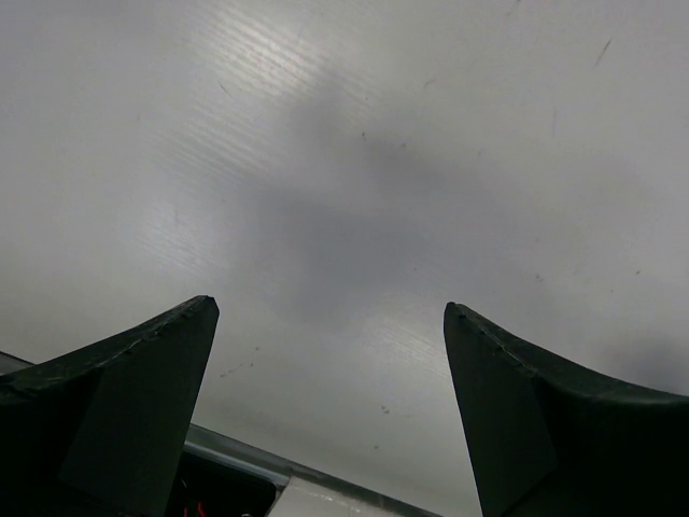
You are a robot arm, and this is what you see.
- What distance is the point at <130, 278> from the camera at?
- 29.6 cm.
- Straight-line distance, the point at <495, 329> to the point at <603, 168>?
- They're about 23.4 cm apart.
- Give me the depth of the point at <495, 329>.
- About 11.5 cm.
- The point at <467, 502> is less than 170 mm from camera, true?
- no
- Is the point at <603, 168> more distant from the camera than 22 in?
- no
